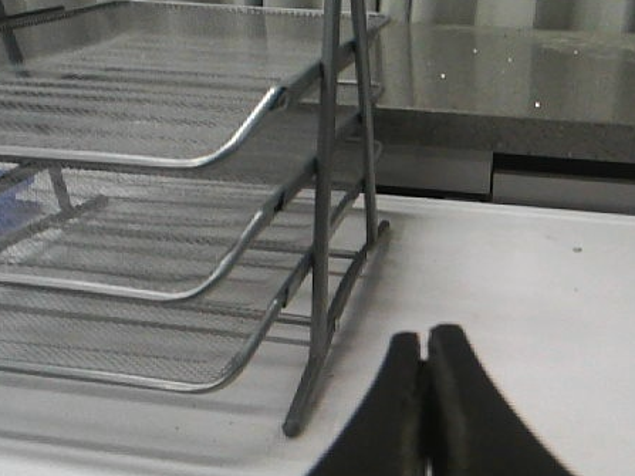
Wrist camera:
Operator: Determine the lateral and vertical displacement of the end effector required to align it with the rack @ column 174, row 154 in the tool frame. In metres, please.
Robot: 0.123 m to the left, then 0.030 m down
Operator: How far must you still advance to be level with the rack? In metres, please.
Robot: 0.222 m
